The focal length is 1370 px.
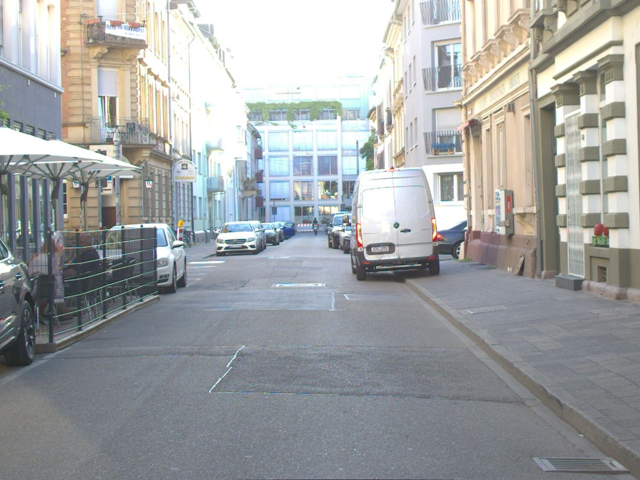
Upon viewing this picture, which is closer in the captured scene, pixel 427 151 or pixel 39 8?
pixel 39 8

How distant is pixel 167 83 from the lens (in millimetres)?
63405

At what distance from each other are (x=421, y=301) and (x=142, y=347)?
1056cm

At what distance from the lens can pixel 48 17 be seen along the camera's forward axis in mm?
36371

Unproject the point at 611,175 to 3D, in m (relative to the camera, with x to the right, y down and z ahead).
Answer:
(4.67, -1.03, 21.91)

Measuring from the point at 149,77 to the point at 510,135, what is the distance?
81.1 feet

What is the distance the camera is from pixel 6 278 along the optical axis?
1366cm

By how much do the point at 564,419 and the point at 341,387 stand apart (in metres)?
2.39

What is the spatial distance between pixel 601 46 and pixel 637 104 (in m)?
2.08

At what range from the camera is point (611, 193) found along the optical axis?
21.9 m

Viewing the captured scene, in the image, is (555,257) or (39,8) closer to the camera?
(555,257)

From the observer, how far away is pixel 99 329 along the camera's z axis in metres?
18.5

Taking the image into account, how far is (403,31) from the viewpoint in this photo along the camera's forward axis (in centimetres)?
7289

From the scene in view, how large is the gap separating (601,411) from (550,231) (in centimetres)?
1636

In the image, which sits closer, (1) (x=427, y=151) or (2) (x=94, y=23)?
(2) (x=94, y=23)

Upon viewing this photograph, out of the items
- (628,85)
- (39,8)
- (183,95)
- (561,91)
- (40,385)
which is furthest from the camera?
(183,95)

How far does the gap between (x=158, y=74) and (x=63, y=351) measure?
43.7 meters

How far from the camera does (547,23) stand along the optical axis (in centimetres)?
2605

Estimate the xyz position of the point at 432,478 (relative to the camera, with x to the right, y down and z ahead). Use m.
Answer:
(0.70, 1.47, 8.52)

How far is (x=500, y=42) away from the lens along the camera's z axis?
3563 cm

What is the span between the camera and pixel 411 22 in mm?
68856

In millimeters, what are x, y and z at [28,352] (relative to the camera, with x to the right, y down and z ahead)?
(-3061, 1167, 14415)

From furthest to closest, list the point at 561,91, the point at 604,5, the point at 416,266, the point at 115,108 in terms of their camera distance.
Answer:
the point at 115,108, the point at 416,266, the point at 561,91, the point at 604,5
